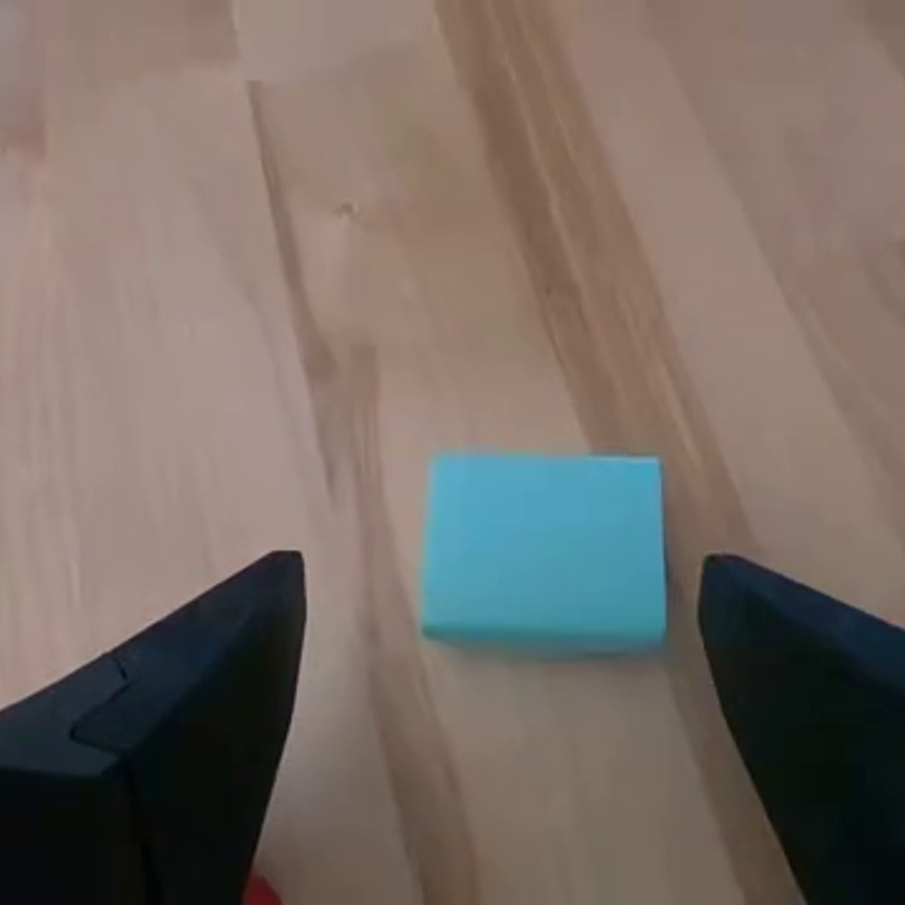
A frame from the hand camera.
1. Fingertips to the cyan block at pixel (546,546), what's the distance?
1.7 cm.
